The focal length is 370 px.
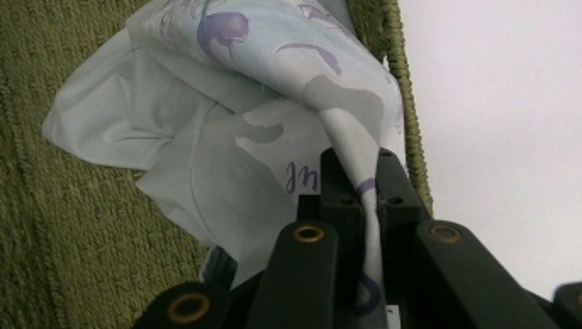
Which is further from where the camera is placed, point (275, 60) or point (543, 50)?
point (543, 50)

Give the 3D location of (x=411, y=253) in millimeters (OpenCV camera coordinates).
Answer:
(25, 18, 74)

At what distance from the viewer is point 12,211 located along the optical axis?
0.257 m

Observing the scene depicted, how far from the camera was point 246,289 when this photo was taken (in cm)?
6.9

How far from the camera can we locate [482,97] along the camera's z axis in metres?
0.286

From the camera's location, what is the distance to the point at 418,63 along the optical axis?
11.10 inches

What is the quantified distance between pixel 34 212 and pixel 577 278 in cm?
44.0

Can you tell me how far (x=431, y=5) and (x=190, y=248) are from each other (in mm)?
265

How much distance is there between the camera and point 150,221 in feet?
0.921

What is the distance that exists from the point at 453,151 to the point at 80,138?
10.94 inches

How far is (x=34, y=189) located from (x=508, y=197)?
366mm

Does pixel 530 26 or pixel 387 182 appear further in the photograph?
pixel 530 26

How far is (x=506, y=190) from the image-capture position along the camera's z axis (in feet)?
0.965

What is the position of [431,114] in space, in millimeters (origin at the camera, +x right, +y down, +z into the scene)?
(113, -40, 286)

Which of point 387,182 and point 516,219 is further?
point 516,219

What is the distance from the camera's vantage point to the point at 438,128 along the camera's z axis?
0.287 meters

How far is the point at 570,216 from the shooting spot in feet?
0.980

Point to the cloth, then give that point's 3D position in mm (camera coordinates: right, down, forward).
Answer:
[362, 180], at (18, 4, 91)
